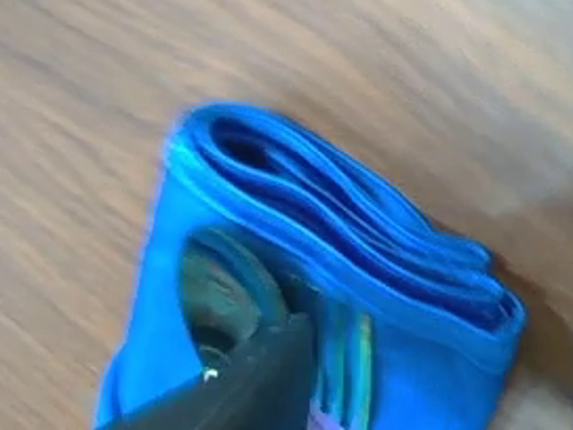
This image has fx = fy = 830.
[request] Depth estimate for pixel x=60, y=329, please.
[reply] About 255 mm.
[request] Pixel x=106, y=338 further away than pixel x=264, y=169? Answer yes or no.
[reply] Yes.
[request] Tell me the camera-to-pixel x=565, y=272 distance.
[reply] About 154 mm.
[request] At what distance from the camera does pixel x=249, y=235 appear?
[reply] About 169 mm.
